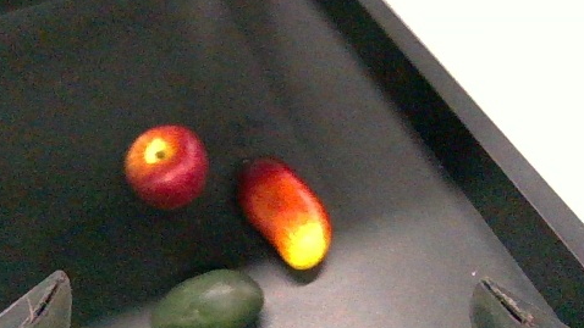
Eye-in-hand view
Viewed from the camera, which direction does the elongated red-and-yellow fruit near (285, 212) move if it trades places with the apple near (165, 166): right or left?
Left.
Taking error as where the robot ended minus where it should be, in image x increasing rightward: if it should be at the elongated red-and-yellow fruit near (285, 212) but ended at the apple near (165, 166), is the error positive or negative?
Negative.
